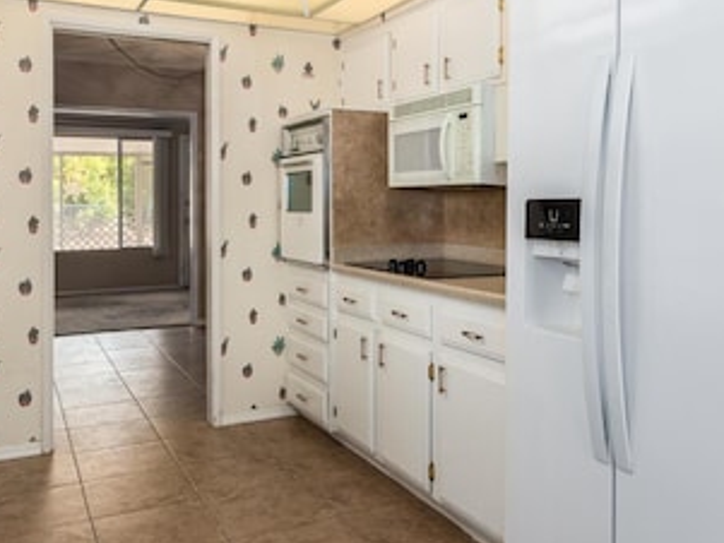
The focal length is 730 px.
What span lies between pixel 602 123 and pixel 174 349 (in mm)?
5270

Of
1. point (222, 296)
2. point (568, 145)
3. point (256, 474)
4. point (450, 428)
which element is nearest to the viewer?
point (568, 145)

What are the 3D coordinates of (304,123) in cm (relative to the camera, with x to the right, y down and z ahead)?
(-32, -84, 404)

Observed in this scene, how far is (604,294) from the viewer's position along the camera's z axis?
1652 millimetres

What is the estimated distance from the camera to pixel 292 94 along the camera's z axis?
4.39 meters

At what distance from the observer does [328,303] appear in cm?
390

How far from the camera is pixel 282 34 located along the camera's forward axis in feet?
14.1

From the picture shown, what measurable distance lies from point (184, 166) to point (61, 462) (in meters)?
6.05

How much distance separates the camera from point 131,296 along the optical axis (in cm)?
949

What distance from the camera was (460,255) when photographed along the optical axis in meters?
3.92

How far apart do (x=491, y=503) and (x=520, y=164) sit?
1.29m

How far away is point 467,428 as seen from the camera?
2758mm

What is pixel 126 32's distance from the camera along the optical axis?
3967mm

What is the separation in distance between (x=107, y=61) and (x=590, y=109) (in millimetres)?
6453

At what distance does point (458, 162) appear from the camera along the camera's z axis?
3053 mm

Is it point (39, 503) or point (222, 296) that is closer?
point (39, 503)

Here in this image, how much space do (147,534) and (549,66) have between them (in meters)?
2.31

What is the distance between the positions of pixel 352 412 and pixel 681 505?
2.24 meters

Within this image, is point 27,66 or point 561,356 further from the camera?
point 27,66

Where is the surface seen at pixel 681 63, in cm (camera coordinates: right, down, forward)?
(67, -44, 147)

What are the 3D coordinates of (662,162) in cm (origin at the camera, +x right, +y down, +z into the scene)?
(65, -24, 153)

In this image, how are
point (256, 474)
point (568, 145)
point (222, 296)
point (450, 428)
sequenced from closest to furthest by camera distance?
point (568, 145), point (450, 428), point (256, 474), point (222, 296)

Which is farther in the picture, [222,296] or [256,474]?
[222,296]
